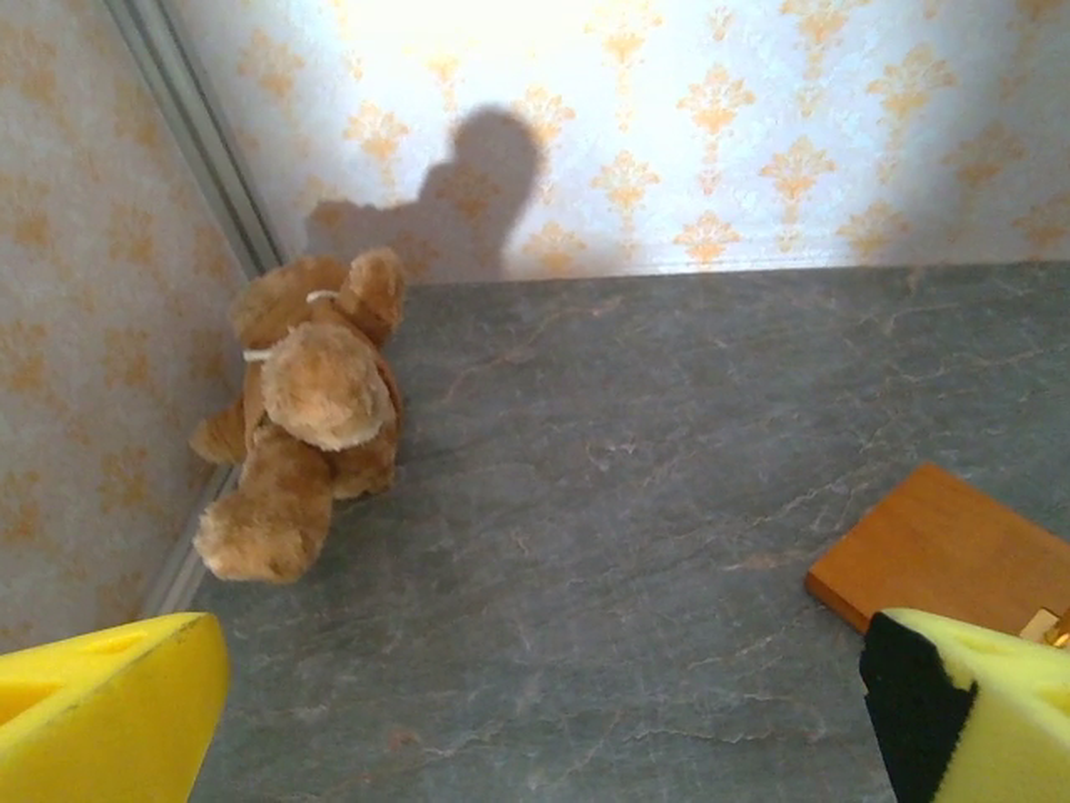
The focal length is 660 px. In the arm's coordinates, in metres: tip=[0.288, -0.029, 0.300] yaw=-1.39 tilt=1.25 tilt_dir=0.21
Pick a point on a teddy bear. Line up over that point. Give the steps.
Teddy bear: pixel (310, 430)
Where the gripper would land: below the picture
Gap right in the picture ≈ -0.138 m
Gap up in the picture ≈ 0.200 m
Picture right, in the arm's axes = (cos(yaw), sin(yaw)) = (cos(-1.39), sin(-1.39)) = (0.180, -0.984)
Picture up, in the arm's axes = (-sin(yaw), cos(yaw)) = (0.984, 0.180)
Move = gap right × picture right + gap up × picture up = -0.138 × (0.180, -0.984) + 0.200 × (0.984, 0.180) = (0.172, 0.172) m
Target = tip + move = (0.288, -0.029) + (0.172, 0.172) = (0.460, 0.143) m
Distance to move = √(0.172² + 0.172²) = 0.243 m
Lined up before the move (within 0.02 m)? 0.243 ≥ 0.02, so no
